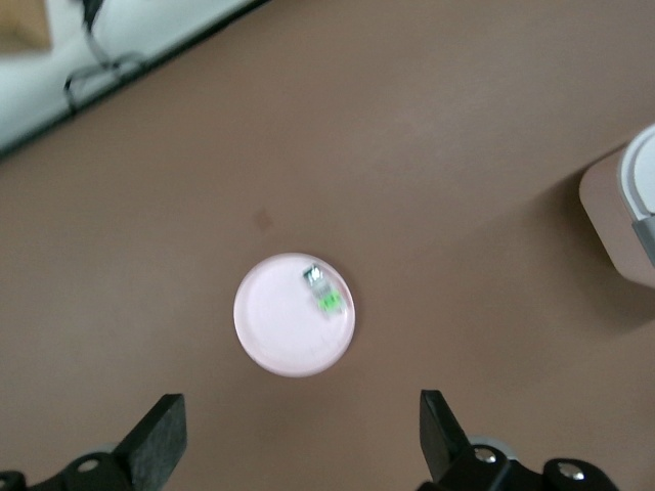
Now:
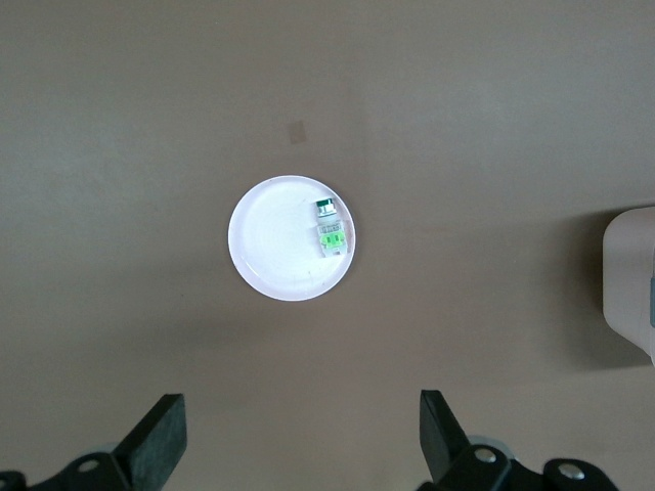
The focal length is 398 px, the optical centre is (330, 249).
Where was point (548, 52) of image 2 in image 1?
[451, 63]
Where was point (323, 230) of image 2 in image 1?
[318, 296]
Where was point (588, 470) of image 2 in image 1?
on the gripper
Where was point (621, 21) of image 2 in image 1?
[502, 14]
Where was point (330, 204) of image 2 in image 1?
[315, 268]
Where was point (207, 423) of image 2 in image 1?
out of view
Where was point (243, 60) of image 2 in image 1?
[195, 179]
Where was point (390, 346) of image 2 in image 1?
[426, 378]
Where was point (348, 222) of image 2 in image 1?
[337, 279]
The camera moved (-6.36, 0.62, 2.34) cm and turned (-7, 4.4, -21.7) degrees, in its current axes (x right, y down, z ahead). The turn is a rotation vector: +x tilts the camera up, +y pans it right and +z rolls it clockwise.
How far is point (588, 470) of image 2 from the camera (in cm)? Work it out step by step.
Match in image 1: it moves with the camera, so can't triangulate
Depth by eye ≈ 9.4 cm
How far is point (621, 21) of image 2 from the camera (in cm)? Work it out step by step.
Match in image 1: (502, 14)
Lens distortion: small
Without the rotation = (502, 14) rotated by (7, -4.4, 21.7) degrees = (563, 36)
Disparity in x = 563 − 621 = -58 px
Pixels from centre = 563 − 330 = 233 px
Depth = (focal length × move right − pixels from centre × move ahead) ÷ disparity = (398 × (-6.36) − 233 × 2.34) ÷ (-58) = (-2531.28 − 545.22) ÷ (-58) = -3076.5 ÷ (-58) = 53.0 cm
